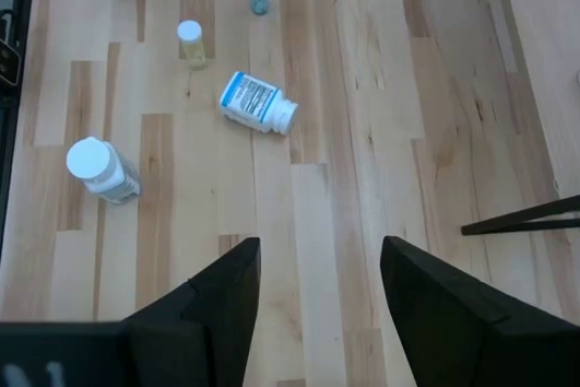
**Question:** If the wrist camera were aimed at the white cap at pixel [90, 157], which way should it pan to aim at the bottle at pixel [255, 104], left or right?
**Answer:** Right

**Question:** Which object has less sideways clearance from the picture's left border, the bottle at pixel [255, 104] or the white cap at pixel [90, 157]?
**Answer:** The white cap

